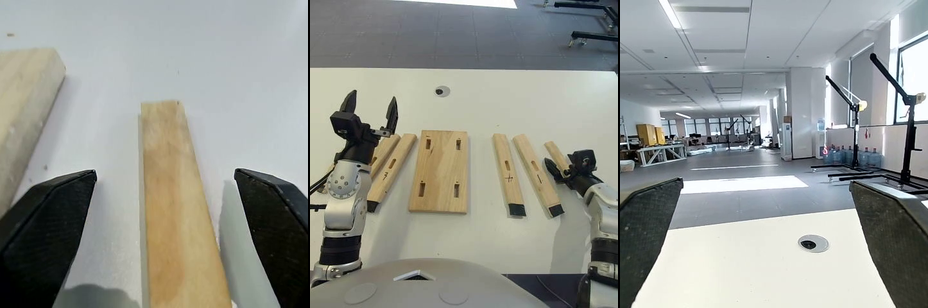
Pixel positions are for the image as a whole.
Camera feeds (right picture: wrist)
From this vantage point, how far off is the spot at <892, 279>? Its depth is about 6.4 centimetres.
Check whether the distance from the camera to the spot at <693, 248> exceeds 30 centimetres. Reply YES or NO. YES
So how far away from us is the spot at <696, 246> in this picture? About 37.5 centimetres from the camera.
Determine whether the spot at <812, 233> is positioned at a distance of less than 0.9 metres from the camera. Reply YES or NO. YES
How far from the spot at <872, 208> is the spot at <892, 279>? ~2.5 centimetres
